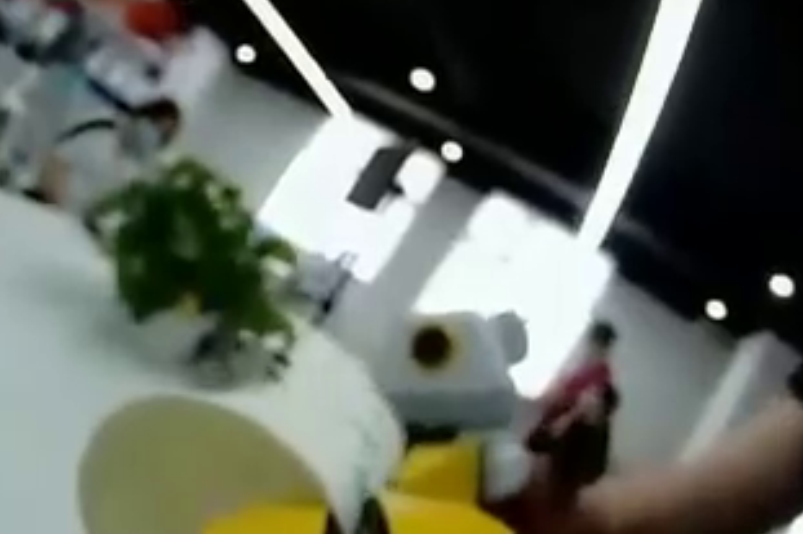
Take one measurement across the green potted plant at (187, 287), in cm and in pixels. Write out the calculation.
True span ≈ 24.1 cm
Opposite edges: (145, 324), (257, 226)
Apparent span = √((257 - 145)² + (324 - 226)²) = 149 px
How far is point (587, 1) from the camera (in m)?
2.607
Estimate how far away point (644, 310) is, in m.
4.902
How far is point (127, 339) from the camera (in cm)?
85.9
